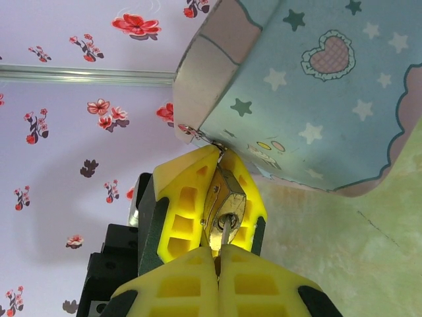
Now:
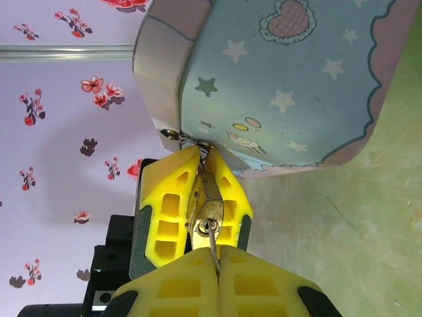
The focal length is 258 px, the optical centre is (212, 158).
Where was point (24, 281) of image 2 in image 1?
[3, 311]
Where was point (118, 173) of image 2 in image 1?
[117, 196]
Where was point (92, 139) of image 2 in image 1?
[93, 160]
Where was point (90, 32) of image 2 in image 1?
[102, 56]
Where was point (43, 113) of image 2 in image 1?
[46, 132]
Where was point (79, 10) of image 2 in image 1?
[93, 36]
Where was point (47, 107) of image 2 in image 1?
[50, 127]
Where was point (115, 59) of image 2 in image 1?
[122, 83]
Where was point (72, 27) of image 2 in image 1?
[84, 51]
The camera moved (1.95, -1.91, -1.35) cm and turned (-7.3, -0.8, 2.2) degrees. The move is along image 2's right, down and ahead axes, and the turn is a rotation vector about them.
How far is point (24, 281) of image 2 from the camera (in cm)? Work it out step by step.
Match in image 1: (3, 311)
Lens distortion: small
Without the rotation = (3, 311) rotated by (7.3, 0.8, -2.2) degrees = (27, 275)
Parallax in y = 275 - 281 = -6 px, too small to triangulate
Depth by eye ≈ 71.8 cm
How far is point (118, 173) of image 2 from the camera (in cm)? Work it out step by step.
Match in image 1: (117, 196)
Lens distortion: small
Without the rotation = (117, 196) rotated by (7.3, 0.8, -2.2) degrees = (123, 166)
Parallax in y = 166 - 173 = -7 px, too small to triangulate
Depth by eye ≈ 78.4 cm
